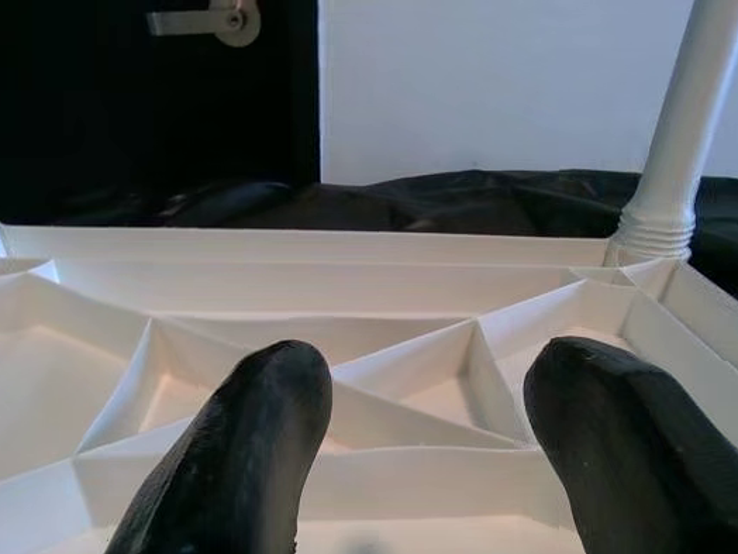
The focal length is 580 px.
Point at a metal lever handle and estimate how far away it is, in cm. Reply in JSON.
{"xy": [204, 21], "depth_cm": 59.3}
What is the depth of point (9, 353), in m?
0.277
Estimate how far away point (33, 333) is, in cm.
29.3
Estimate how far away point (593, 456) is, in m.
0.079
